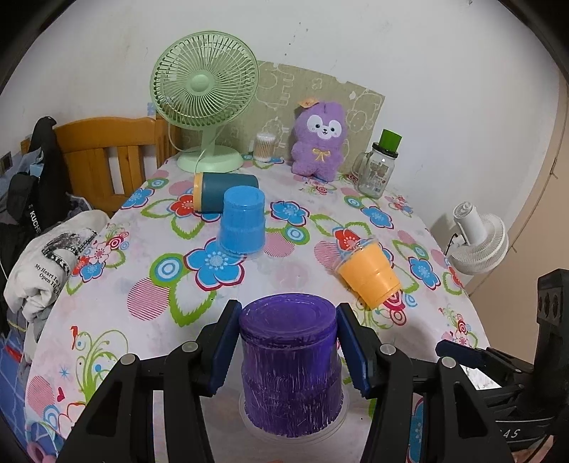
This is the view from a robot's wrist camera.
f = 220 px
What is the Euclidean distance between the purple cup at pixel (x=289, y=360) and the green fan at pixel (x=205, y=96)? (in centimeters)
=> 43.0
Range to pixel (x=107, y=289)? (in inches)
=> 8.1
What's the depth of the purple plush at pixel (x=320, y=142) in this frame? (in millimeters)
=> 496
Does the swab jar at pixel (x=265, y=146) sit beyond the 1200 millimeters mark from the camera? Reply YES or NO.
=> NO
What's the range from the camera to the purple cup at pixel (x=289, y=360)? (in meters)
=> 0.092
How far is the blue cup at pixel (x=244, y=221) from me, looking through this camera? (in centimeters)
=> 26.6
